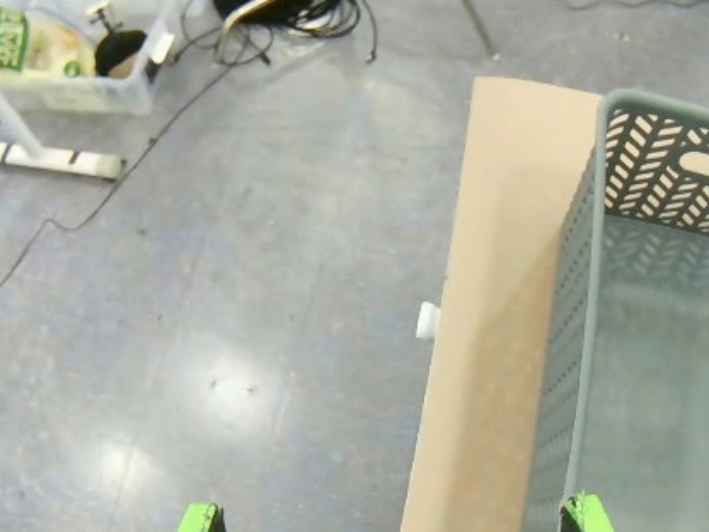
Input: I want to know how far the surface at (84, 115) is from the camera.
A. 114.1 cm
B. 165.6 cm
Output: B. 165.6 cm
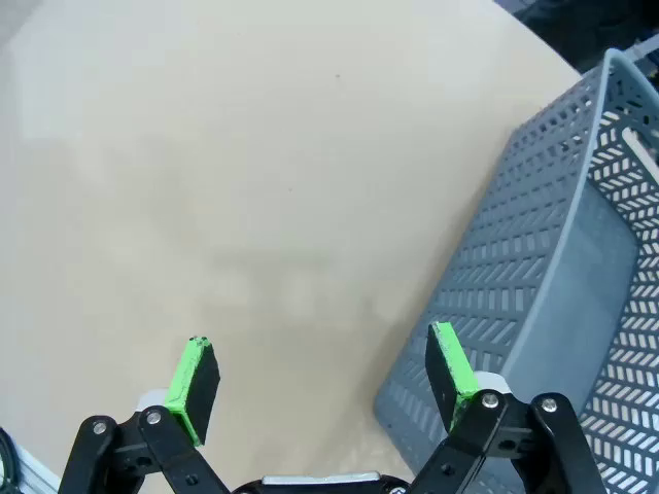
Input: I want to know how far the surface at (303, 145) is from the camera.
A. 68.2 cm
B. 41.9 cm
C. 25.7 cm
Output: C. 25.7 cm
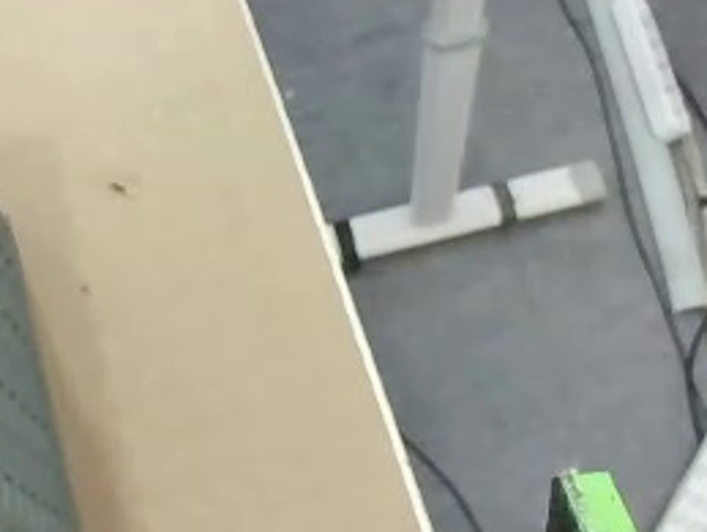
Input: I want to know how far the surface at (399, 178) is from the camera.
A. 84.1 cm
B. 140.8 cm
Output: B. 140.8 cm
